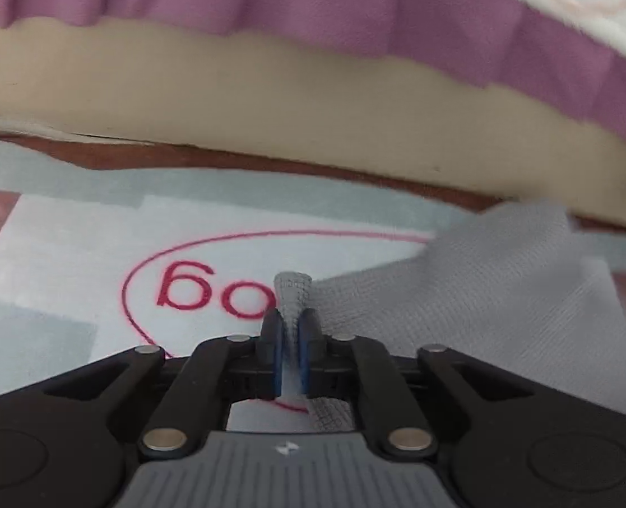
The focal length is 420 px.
what is distance of the purple ruffle at (x=335, y=4) to the camera
A. 0.29 m
B. 0.04 m
C. 0.15 m
D. 0.08 m
-> C
What's the spatial distance between the grey knit garment at (x=475, y=289) and the purple ruffle at (x=335, y=4)?
A. 0.32 m
B. 0.14 m
C. 0.21 m
-> B
Which has the larger depth value, pixel (x=128, y=322) or the grey knit garment at (x=475, y=289)?
A. the grey knit garment at (x=475, y=289)
B. pixel (x=128, y=322)
-> A
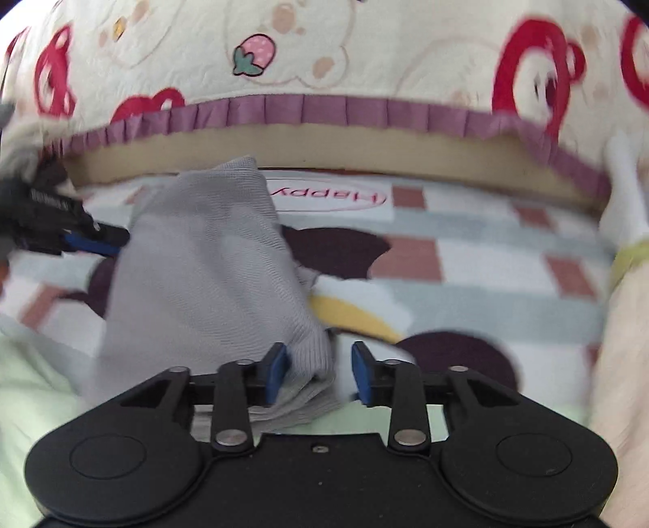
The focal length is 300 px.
what is distance of the cream blanket at (x=365, y=48) to the camera
A. 0.17 m
B. 0.60 m
C. 0.09 m
D. 0.32 m
-> D
What's the spatial distance between the cream blanket at (x=365, y=48) and pixel (x=357, y=127)?
A. 0.08 m
B. 0.06 m
C. 0.12 m
-> C
Which has the larger depth value, pixel (x=277, y=19) or pixel (x=314, y=150)?
A. pixel (x=314, y=150)
B. pixel (x=277, y=19)
-> A
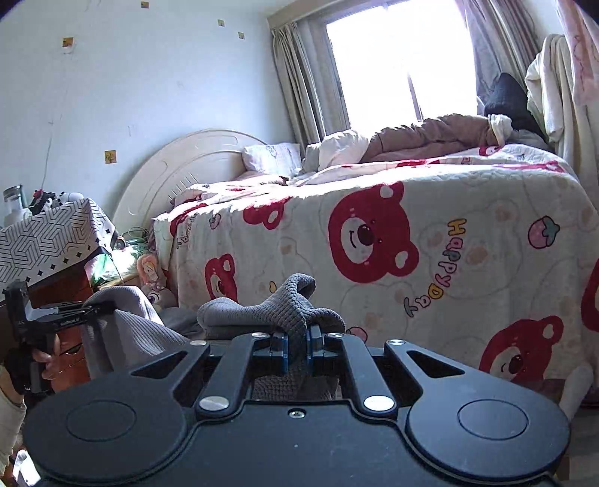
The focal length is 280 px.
what is distance of pixel (x=242, y=344) to the camera
A. 0.14 m
B. 0.09 m
-> B
What's the spatial distance between pixel (x=365, y=115) and pixel (x=189, y=64)?
A. 3.02 m
B. 1.56 m
-> B
Which has the larger depth value, pixel (x=157, y=188) or pixel (x=471, y=133)?
A. pixel (x=471, y=133)
B. pixel (x=157, y=188)
-> B
